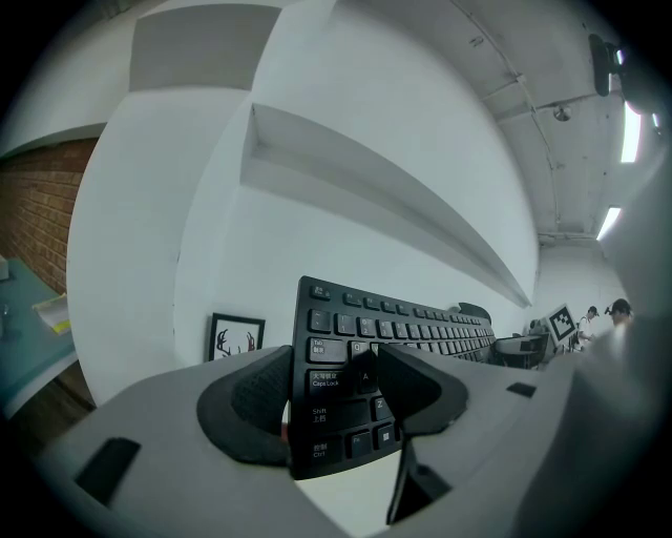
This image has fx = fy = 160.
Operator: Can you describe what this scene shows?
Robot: A gripper is holding a black keyboard up in front of a plain white wall. A framed picture of antlers is behind it, and part of a brick wall and a blue-green surface show on the left. On the right, people are in the background of a room with ceiling lights.
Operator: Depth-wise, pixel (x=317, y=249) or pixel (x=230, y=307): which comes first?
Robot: pixel (x=230, y=307)
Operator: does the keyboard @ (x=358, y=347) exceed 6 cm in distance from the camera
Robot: yes
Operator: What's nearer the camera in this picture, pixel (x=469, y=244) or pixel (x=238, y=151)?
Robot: pixel (x=238, y=151)
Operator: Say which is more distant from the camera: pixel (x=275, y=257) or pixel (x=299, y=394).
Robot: pixel (x=275, y=257)
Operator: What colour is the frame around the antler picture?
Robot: The frame is black.
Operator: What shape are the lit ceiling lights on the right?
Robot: They are long, narrow strips.
